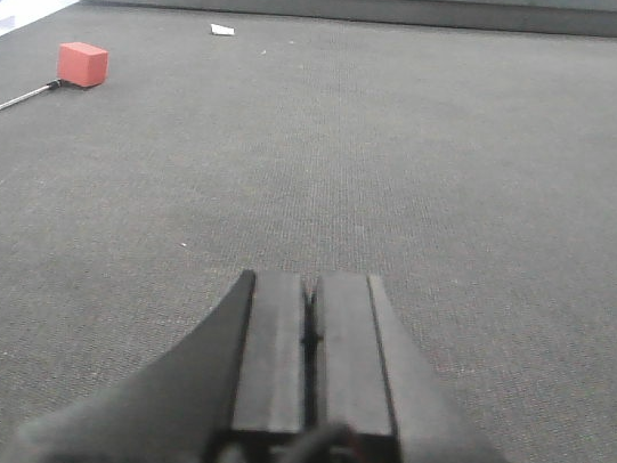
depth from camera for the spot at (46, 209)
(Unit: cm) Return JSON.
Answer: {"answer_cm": 37.4}
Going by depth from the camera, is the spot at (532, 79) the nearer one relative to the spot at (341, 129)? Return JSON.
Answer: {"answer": false}
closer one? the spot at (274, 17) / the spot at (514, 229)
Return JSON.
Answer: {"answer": "spot at (514, 229)"}
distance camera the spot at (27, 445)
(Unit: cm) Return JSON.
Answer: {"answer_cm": 6.2}
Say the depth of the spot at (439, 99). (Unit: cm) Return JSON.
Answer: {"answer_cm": 62.3}
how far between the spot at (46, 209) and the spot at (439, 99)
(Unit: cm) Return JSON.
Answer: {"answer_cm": 42.7}
